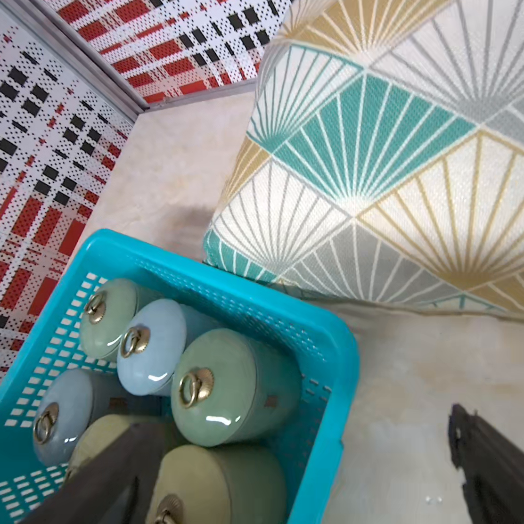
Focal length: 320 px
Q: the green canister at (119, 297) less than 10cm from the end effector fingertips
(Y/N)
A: N.
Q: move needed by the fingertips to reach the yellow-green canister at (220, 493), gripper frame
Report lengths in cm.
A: left: 5.4 / down: 12.9 / forward: 5.9
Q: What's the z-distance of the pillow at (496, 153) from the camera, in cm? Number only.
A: 15.4
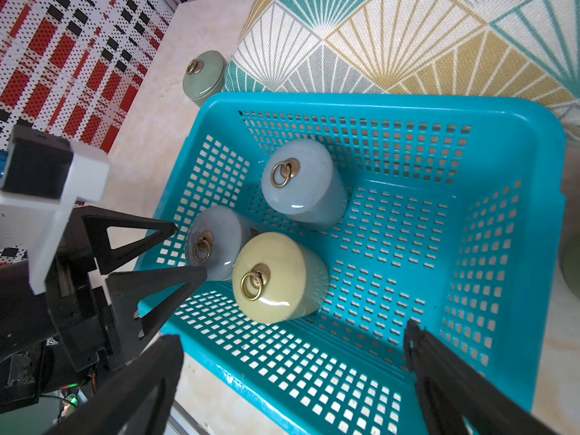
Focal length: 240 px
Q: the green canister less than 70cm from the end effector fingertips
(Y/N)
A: Y.
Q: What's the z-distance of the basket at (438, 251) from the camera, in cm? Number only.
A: 26.0
